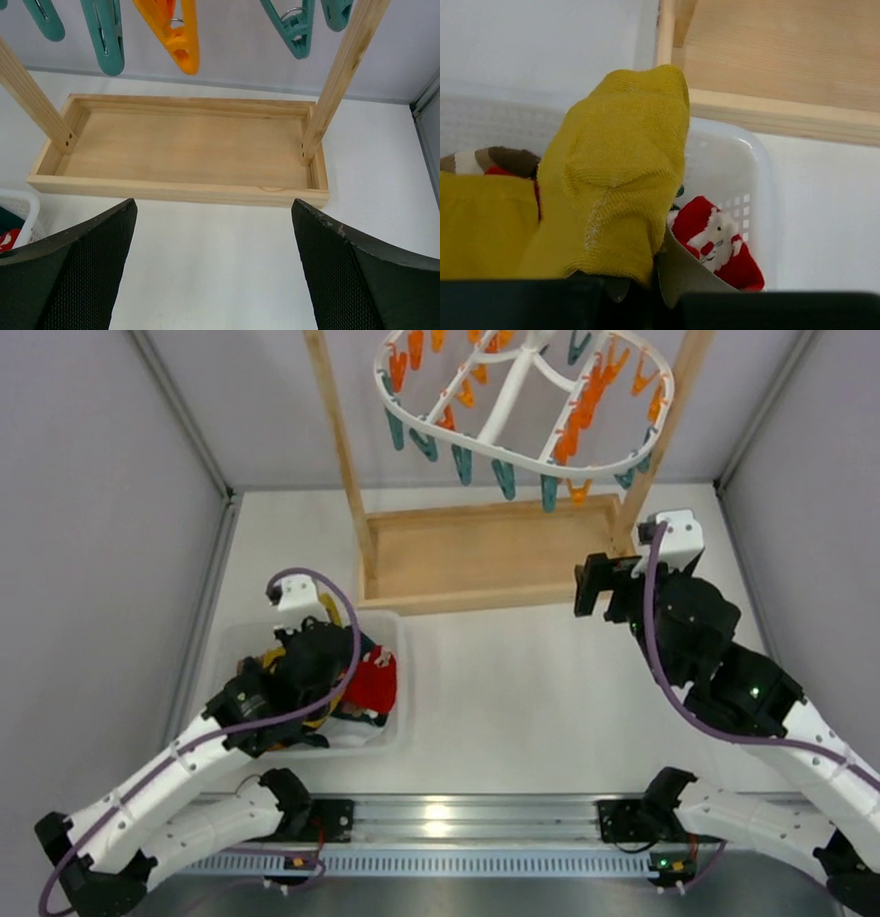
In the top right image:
The distance from the camera to the mustard sock at pixel (x=612, y=172) is 9 cm.
The distance from the camera to the spot at pixel (x=830, y=158) is 41 cm.
The distance from the camera to the spot at pixel (x=748, y=243) is 27 cm.
The distance from the camera to the spot at pixel (x=865, y=114) is 38 cm.
The distance from the camera to the spot at pixel (x=440, y=167) is 32 cm.
The distance from the camera to the spot at pixel (x=476, y=209) is 24 cm.
From the mustard sock at pixel (x=612, y=172) to the spot at pixel (x=865, y=114) it is 37 cm.
